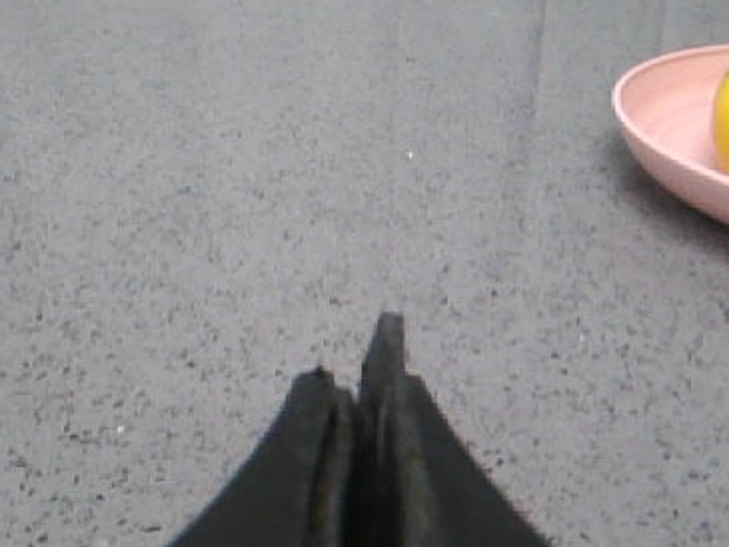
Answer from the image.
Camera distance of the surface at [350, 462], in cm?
Estimated at 10.9 centimeters.
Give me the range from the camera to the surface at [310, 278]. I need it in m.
Its depth is about 0.310 meters.
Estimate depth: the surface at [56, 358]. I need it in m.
It's roughly 0.270 meters from the lens.
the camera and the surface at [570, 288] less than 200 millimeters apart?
no
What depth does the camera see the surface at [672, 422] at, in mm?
About 248 millimeters.
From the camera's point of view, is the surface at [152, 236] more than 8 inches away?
yes
